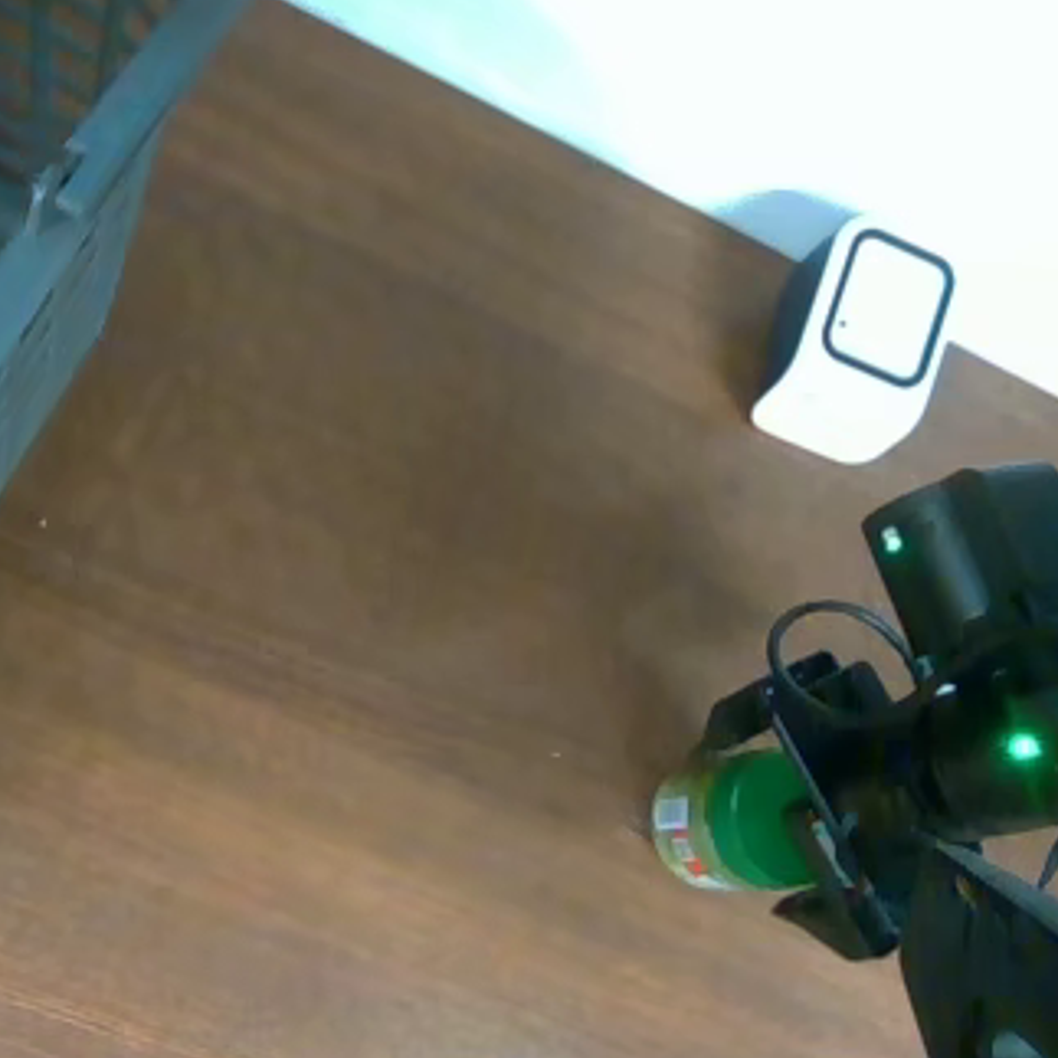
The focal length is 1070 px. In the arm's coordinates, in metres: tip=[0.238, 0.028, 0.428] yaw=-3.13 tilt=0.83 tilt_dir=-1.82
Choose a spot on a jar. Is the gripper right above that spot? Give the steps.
Jar: pixel (732, 830)
Going straight down, the gripper lands at: (134, 909)
Offset right in the picture ≈ 0.259 m
Offset up in the picture ≈ 0.036 m
Picture right, in the arm's axes = (cos(yaw), sin(yaw)) = (cos(-3.13), sin(-3.13)) = (-1.000, -0.012)
Picture up, in the arm's axes = (-sin(yaw), cos(yaw)) = (0.012, -1.000)
Move = offset right × picture right + offset up × picture up = 0.259 × (-1.000, -0.012) + 0.036 × (0.012, -1.000) = (-0.259, -0.039) m
Goal = tip + move = (0.238, 0.028) + (-0.259, -0.039) = (-0.021, -0.011) m
Distance to move = √((-0.259)² + (-0.039)²) = 0.262 m
Lined up (within 0.02 m)? 0.262 ≥ 0.02, so no
